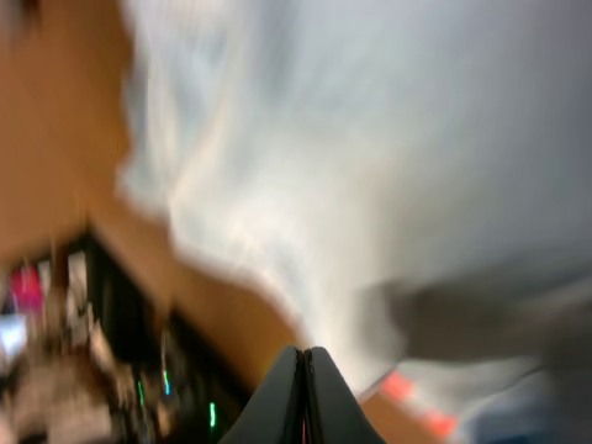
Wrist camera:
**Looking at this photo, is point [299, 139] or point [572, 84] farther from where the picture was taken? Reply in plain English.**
Probably point [299, 139].

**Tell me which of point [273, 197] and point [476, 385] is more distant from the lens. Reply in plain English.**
Point [273, 197], it's more distant.

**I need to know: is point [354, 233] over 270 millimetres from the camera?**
no

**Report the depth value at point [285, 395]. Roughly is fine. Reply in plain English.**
Its depth is about 67 millimetres.

